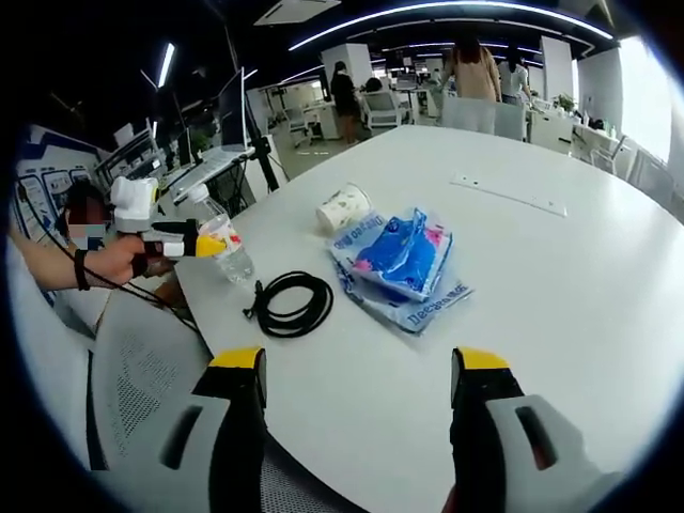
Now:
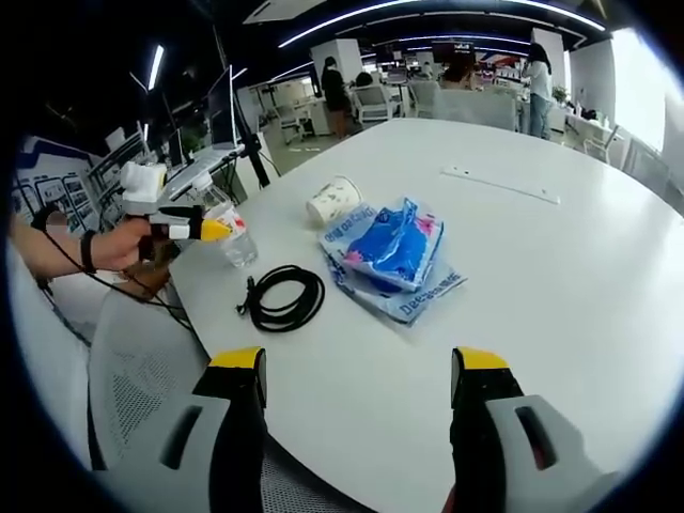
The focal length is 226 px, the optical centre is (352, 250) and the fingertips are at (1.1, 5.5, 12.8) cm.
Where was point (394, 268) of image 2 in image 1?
[403, 278]
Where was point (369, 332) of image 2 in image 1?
[376, 340]
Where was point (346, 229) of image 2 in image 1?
[356, 237]
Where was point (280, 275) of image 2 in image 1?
[289, 280]
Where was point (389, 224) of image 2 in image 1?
[398, 234]
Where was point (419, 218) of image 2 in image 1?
[428, 228]
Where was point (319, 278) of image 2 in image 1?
[327, 285]
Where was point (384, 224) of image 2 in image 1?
[393, 234]
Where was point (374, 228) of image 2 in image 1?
[383, 237]
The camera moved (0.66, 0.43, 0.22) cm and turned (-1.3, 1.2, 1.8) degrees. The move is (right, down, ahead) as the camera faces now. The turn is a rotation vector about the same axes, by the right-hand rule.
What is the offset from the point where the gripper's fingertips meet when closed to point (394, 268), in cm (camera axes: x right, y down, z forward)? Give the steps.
Match in image 1: (403, 278)
Lens distortion: small
Without the rotation = (403, 278) rotated by (1.3, -1.2, -1.8) degrees = (399, 271)
Parallax in x = 399 - 394 = 5 px, too small to triangulate
Estimated depth ≈ 26.2 cm
Right of the camera ≈ 5.0 cm
Down from the camera ≈ 2.2 cm
Offset = (right, down, depth) - fingertips = (5.0, 2.2, 26.2) - (1.1, 5.5, 12.8) = (3.9, -3.3, 13.4) cm
Would closing now pinch that exact spot? no
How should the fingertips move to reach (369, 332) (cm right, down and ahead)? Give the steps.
Match in image 1: (376, 340)
Lens distortion: small
Without the rotation = (376, 340) rotated by (1.3, -1.2, -1.8) degrees = (374, 333)
Parallax in x = 374 - 369 = 5 px, too small to triangulate
Estimated depth ≈ 23.7 cm
Right of the camera ≈ 1.9 cm
Down from the camera ≈ 9.2 cm
Offset = (right, down, depth) - fingertips = (1.9, 9.2, 23.7) - (1.1, 5.5, 12.8) = (0.8, 3.7, 10.9) cm
Would closing now pinch that exact spot? no
